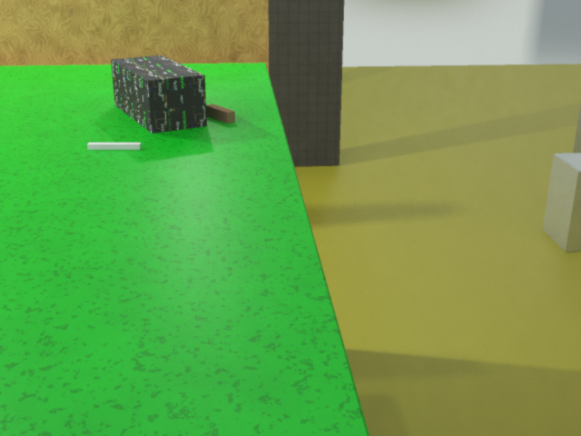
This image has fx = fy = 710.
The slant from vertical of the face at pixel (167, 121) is 0°.
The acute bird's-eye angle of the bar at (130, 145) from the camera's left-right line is 0°.
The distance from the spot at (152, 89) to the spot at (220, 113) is 122 mm.
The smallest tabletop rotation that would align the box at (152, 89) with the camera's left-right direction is 62°.
